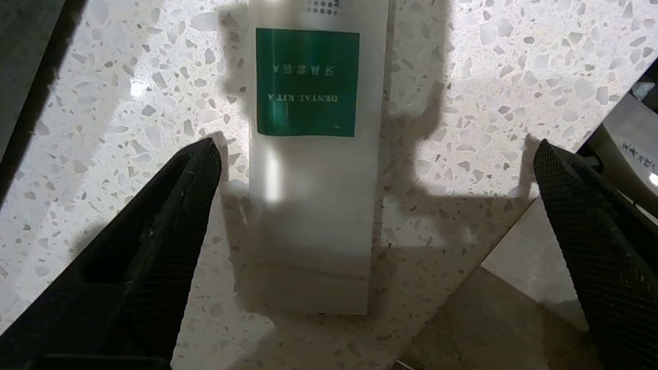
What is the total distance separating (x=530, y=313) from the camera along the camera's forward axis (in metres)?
1.072

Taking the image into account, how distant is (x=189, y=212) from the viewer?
0.101m

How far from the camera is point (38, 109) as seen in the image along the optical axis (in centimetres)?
13.6

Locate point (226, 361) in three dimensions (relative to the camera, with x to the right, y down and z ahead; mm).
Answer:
(-38, 66, 166)

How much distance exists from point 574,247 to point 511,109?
47 mm

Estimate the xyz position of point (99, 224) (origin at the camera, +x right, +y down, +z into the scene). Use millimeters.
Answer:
(-77, 13, 149)

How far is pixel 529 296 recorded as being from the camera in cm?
118.1

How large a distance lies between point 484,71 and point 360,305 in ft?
0.280

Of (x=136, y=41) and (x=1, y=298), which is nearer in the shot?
(x=136, y=41)

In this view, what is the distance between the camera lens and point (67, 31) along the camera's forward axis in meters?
0.128

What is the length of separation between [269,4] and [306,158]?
4.3 centimetres

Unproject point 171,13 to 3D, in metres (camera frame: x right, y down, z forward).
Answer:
(-0.045, -0.049, 0.125)

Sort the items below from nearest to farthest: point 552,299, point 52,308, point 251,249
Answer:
point 52,308
point 251,249
point 552,299

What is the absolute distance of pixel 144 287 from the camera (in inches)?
3.08

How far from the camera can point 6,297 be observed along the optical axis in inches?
6.32

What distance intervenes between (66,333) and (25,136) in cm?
9.9

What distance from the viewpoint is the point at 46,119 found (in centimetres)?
13.7

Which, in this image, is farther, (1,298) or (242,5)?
(1,298)

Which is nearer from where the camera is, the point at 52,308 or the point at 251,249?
the point at 52,308

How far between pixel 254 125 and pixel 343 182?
0.104 feet

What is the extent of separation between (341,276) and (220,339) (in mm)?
54

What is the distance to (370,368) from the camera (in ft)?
0.537

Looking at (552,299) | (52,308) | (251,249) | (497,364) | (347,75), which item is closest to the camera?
(52,308)
